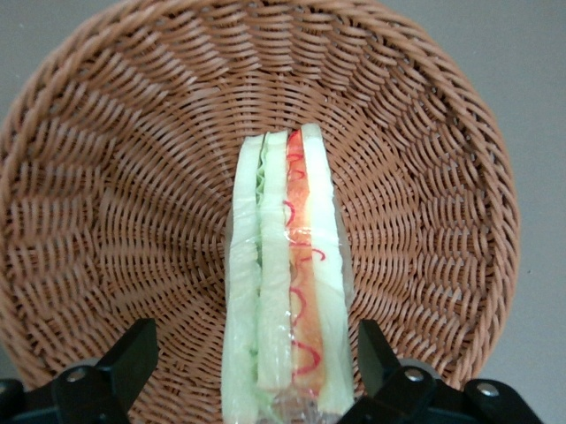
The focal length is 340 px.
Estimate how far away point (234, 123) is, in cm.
21.8
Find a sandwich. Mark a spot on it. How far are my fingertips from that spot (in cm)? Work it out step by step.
Where the fingertips would meet: at (260, 326), depth ~ 16.3 cm
Sandwich: at (285, 283), depth ~ 13.8 cm
Forward = object depth - fingertip depth = 13.8 - 16.3 = -2.5 cm
Right of the fingertips ~ 1.2 cm
Down from the fingertips ~ -2.6 cm
Straight-line distance = sqrt(forward**2 + right**2 + down**2) = sqrt((-2.5)**2 + 1.2**2 + (-2.6)**2) = 3.8 cm
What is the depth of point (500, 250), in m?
0.188
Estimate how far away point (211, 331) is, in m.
0.233
